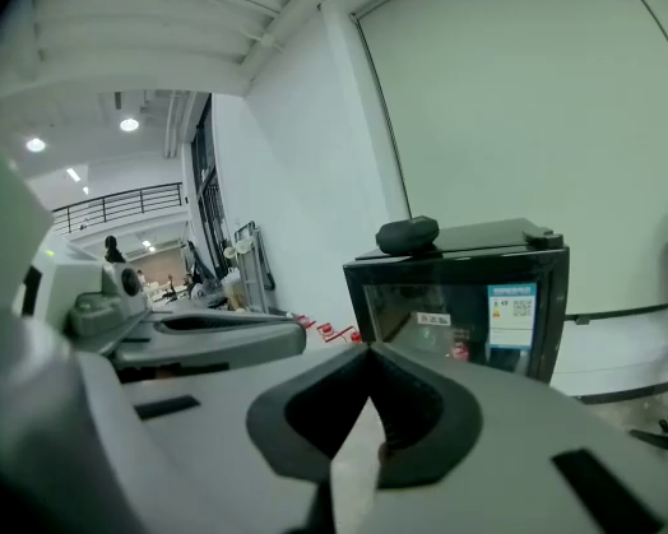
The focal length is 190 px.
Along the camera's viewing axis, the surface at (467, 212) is 76 cm out.
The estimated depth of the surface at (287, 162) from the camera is 128 cm.
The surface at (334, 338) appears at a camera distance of 121 cm.
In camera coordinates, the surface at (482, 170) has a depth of 64 cm.
